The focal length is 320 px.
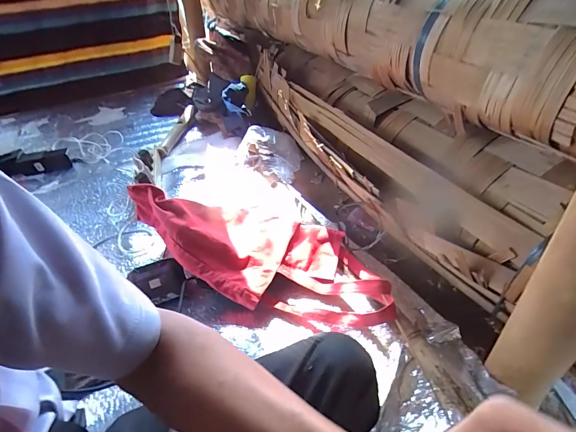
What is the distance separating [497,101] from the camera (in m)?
0.455

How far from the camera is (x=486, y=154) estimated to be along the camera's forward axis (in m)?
0.590

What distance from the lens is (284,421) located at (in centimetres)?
20.2

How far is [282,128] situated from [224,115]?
0.251 metres

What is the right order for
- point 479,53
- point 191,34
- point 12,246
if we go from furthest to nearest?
point 191,34
point 479,53
point 12,246

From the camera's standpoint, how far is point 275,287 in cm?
65.1

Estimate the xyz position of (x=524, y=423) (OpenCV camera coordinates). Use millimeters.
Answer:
(101, 89, 140)

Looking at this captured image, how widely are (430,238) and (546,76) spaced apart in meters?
0.289

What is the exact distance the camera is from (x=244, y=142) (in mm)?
1046

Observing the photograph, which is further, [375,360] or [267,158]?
[267,158]

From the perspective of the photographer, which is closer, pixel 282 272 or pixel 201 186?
pixel 282 272

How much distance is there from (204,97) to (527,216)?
122.2 cm

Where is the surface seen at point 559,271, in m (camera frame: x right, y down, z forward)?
(0.301, 0.062, 0.363)

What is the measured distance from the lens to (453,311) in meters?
0.629

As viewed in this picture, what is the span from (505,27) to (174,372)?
567mm

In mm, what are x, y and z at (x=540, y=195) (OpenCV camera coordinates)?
(391, -33, 505)

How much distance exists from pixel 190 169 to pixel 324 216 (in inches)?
17.62

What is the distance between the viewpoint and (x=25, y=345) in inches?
7.94

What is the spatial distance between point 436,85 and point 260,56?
84.0 cm

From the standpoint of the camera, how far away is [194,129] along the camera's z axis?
4.188ft

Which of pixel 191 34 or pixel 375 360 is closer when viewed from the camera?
pixel 375 360

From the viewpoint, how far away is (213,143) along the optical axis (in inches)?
44.75

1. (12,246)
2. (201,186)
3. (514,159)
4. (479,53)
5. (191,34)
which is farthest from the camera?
(191,34)
